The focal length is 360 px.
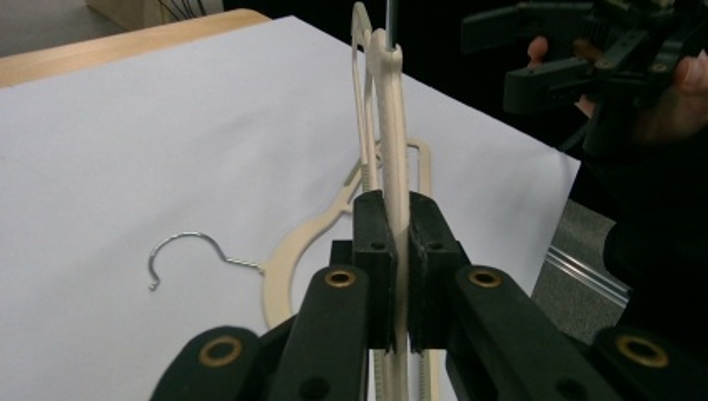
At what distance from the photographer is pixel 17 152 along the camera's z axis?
29.5 cm

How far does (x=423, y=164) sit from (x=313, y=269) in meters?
0.183

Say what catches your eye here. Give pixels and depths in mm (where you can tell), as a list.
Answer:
- metal hook [187,234]: 275 mm
- hanger [393,126]

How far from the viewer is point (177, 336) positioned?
225 mm

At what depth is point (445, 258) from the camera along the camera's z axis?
78 millimetres

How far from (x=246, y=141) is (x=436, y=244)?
1.040 feet

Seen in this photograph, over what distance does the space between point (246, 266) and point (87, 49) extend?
0.389 m

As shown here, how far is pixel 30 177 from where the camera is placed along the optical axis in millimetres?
281

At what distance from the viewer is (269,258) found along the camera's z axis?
273 mm

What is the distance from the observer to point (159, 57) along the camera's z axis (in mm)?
434

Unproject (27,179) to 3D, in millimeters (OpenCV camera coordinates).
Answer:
(-255, -16, 280)

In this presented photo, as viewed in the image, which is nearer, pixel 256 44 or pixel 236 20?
pixel 256 44

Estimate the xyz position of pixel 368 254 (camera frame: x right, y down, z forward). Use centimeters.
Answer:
(0.3, 1.2, 7.9)

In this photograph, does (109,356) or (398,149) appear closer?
(398,149)

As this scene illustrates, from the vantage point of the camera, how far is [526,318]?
6.0cm

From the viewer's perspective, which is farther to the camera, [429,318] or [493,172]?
[493,172]

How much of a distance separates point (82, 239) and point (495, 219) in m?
0.347

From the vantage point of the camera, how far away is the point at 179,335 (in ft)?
0.741
